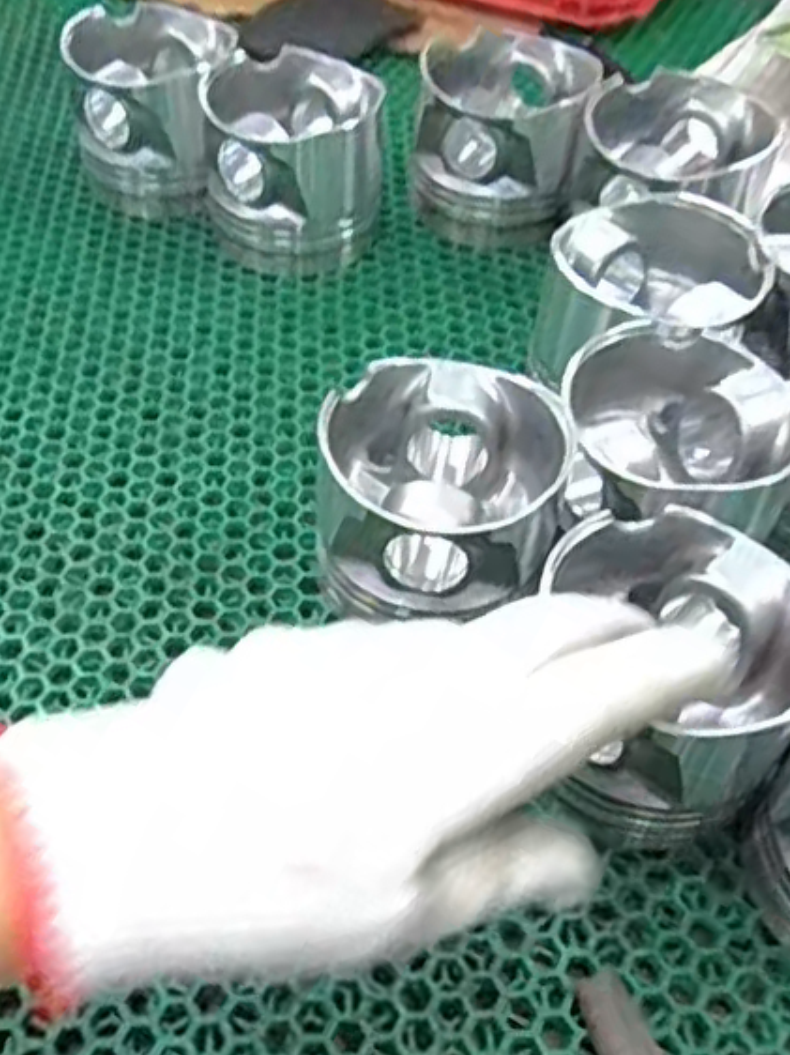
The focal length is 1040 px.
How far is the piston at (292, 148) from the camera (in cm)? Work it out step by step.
Edges: (294, 46), (294, 276)
Real span ≈ 11.8 cm
Apparent span = 276 - 46 = 230 px
Depth = focal length · real span / apparent span = 1040 · 11.8 / 230 = 53.4 cm
